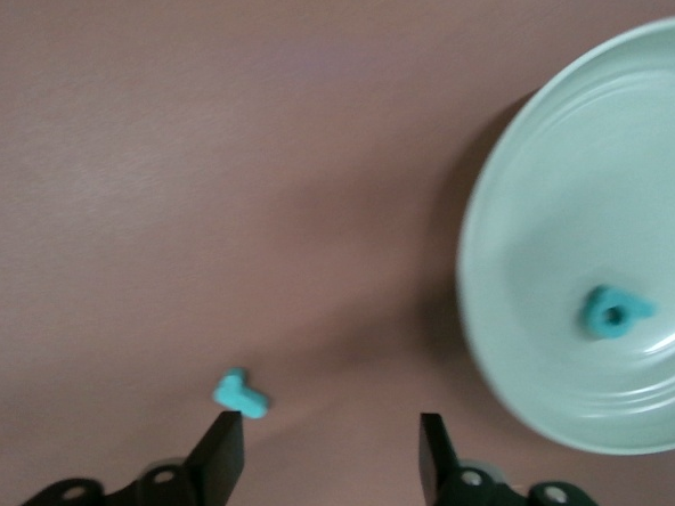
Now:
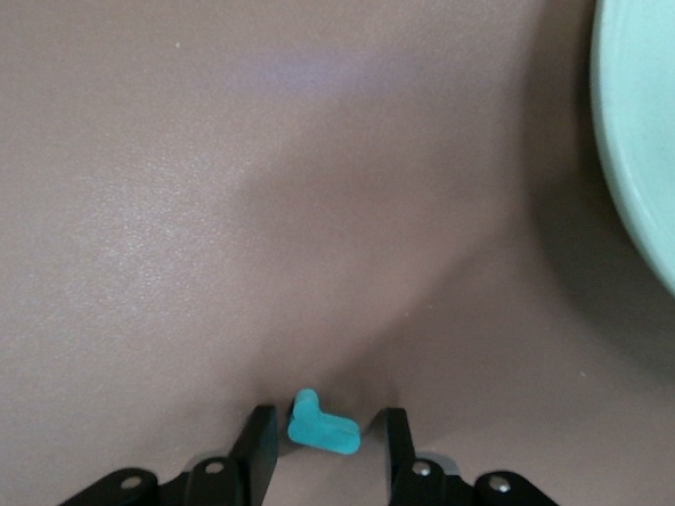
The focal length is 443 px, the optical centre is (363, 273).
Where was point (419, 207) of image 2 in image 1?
[343, 264]
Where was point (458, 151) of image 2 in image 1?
[379, 233]
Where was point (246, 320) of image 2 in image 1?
[204, 311]
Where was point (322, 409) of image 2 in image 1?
[244, 384]
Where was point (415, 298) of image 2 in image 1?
[326, 323]
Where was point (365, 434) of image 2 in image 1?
[269, 407]
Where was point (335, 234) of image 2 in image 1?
[281, 267]
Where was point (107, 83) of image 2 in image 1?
[144, 125]
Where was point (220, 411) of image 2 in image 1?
[170, 369]
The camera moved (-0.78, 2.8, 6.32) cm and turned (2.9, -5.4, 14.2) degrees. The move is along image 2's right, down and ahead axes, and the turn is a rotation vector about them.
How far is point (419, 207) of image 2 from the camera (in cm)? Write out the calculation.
In image 1: (343, 264)
Lens distortion: small
Corrected for the turn = (343, 264) rotated by (-2.9, 5.4, -14.2) degrees = (386, 286)
Disparity in y = 286 - 207 = 79 px
Pixels from centre = 286 - 273 = 13 px
Depth = (focal length * move down - pixels from centre * move ahead) / disparity = (443 * 2.8 - 13 * 6.32) / 79 = (1240.4 - 82.16) / 79 = 1158.24 / 79 = 14.7 cm
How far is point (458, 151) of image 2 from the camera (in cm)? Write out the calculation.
In image 1: (379, 233)
Lens distortion: small
Corrected for the turn = (379, 233) rotated by (-2.9, 5.4, -14.2) degrees = (413, 247)
Disparity in y = 247 - 151 = 96 px
Pixels from centre = 247 - 273 = -26 px
Depth = (focal length * move down - pixels from centre * move ahead) / disparity = (443 * 2.8 - (-26) * 6.32) / 96 = (1240.4 - (-164.32)) / 96 = 1404.72 / 96 = 14.6 cm
